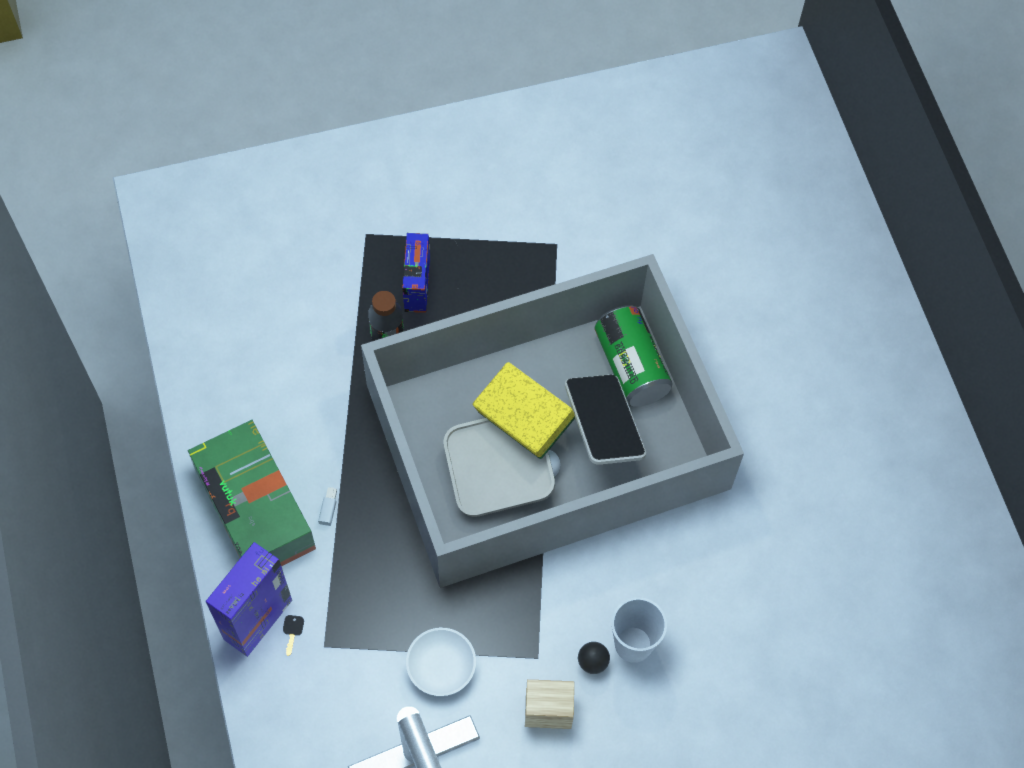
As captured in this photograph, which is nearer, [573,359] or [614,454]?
[614,454]

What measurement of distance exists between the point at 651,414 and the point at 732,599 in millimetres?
270

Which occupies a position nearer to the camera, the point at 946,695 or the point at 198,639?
the point at 946,695

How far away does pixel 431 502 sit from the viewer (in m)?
2.184

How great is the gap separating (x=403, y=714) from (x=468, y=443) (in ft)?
1.363

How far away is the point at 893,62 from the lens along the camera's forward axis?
87.28 inches

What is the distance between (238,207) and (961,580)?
109.8cm

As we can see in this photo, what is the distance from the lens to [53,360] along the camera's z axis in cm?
250.8

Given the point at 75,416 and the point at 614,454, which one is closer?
the point at 614,454

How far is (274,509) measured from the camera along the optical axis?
211.1cm

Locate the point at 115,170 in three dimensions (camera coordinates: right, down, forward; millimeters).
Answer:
(-753, -405, 3216)

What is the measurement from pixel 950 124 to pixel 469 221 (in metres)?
1.325

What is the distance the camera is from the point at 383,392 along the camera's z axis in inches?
83.48

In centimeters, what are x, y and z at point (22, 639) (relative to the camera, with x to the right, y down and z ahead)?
(-50.7, 26.5, 175.4)

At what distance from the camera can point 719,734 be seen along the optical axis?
2.067 meters

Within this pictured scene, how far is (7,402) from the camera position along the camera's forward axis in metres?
2.015

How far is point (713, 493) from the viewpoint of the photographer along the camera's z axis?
2190mm
